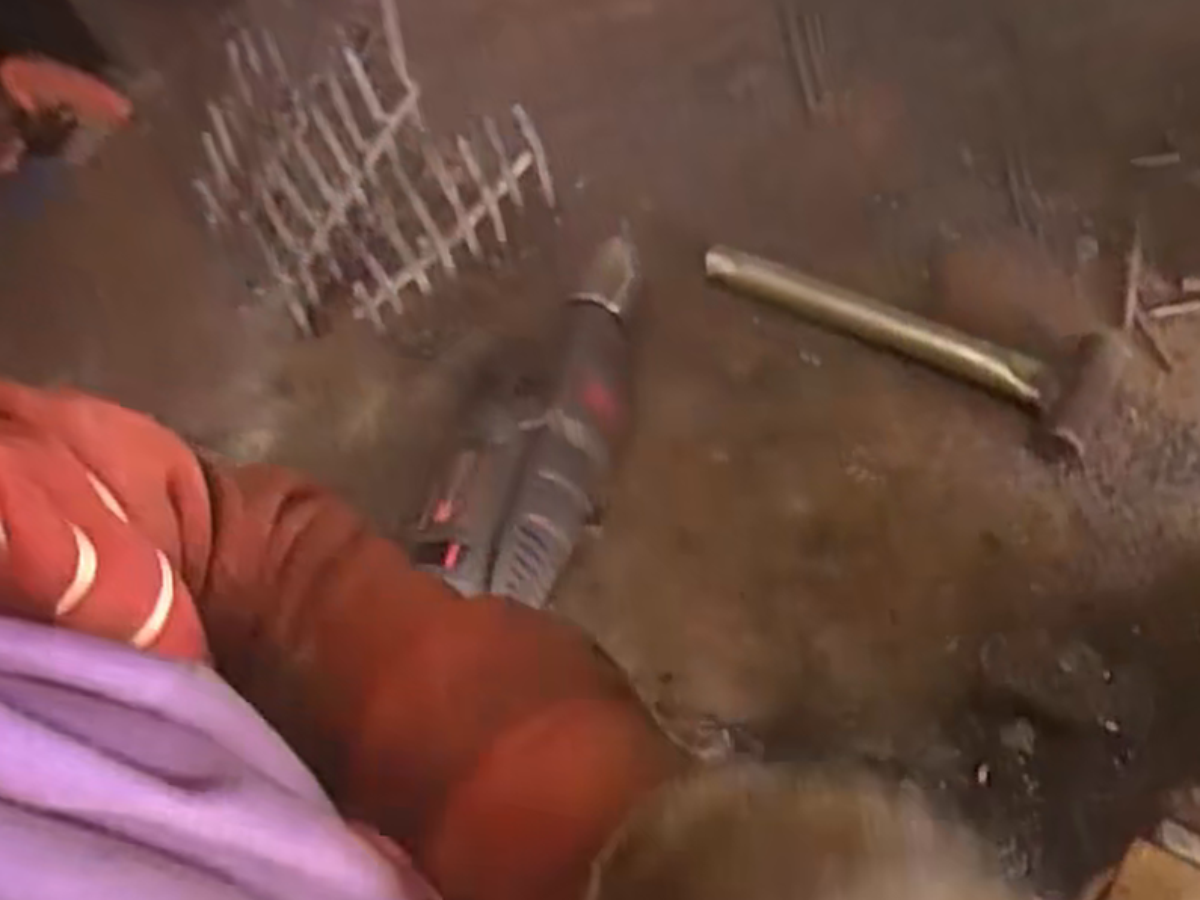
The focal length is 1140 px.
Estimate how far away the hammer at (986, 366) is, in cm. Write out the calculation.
Edge pixels: (704, 272), (1123, 366)
True size across the view ≈ 25.0 cm
Size in the image = √((1123 − 704)² + (366 − 272)²) = 429 px
Distance from the camera = focal length × true size / size in the image = 1140 × 25.0 / 429 = 66.4 cm
